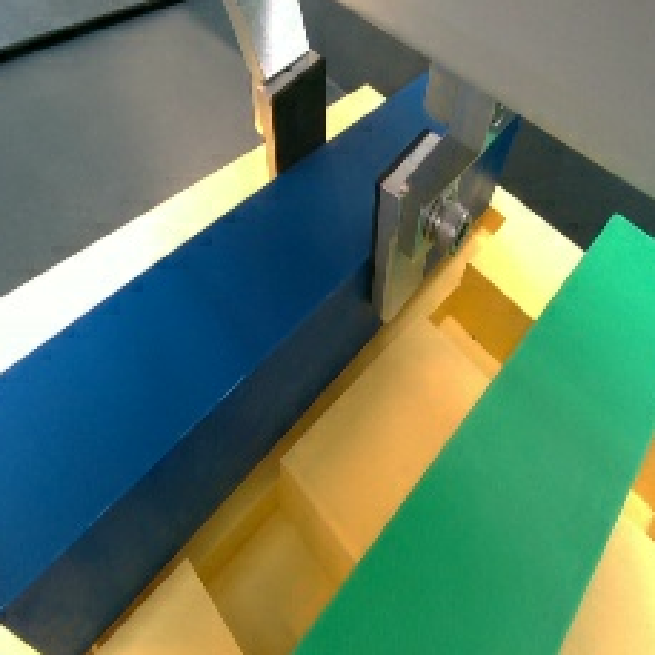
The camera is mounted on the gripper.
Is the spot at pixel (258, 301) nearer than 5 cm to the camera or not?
no

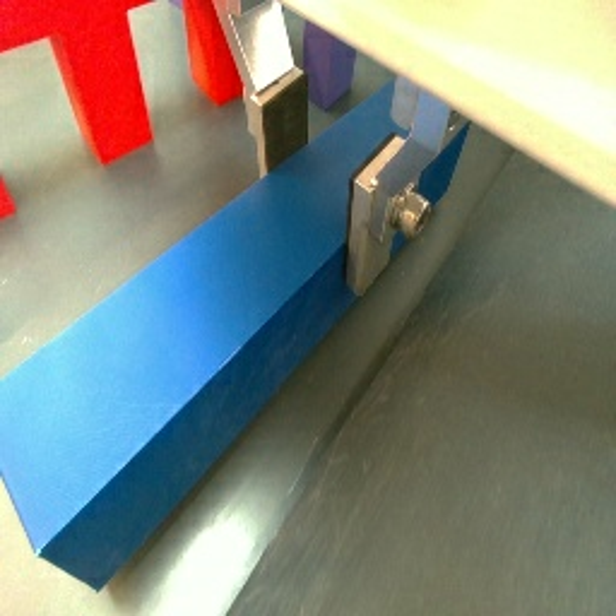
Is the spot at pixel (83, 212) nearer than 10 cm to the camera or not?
no

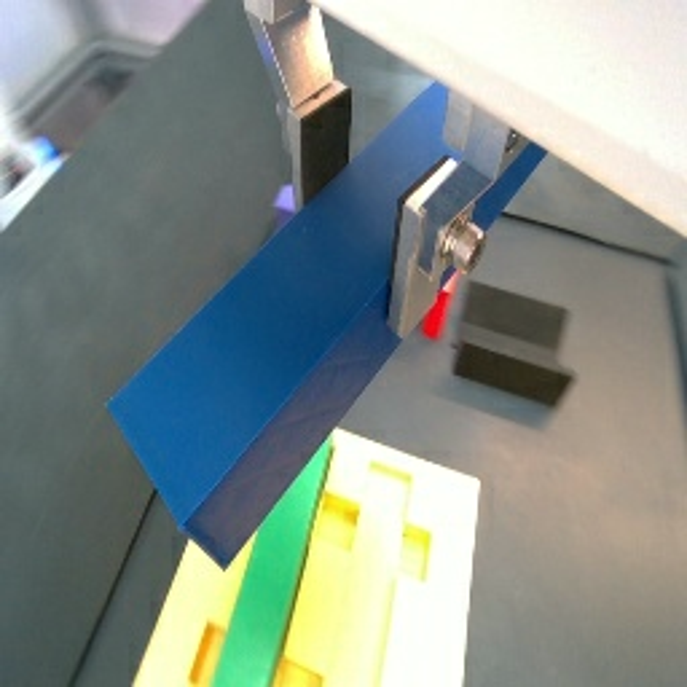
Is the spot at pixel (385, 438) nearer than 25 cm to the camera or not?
no

